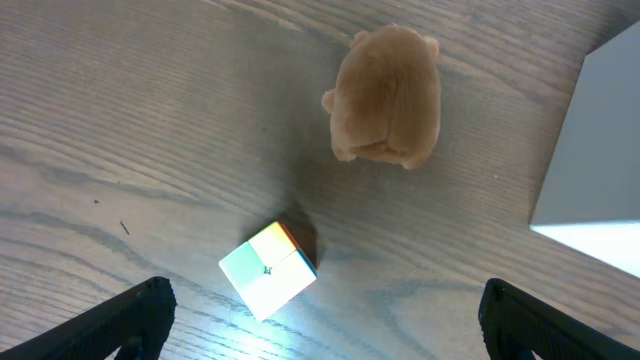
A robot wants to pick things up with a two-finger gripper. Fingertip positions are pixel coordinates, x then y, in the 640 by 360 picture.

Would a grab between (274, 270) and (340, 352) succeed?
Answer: No

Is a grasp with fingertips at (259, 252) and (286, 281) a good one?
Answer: No

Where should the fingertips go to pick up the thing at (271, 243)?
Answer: [[234, 295], [311, 237]]

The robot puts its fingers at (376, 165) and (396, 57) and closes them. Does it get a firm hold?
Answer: No

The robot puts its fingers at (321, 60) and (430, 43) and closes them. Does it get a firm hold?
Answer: Yes

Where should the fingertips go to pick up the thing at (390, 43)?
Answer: [[327, 94], [442, 101]]

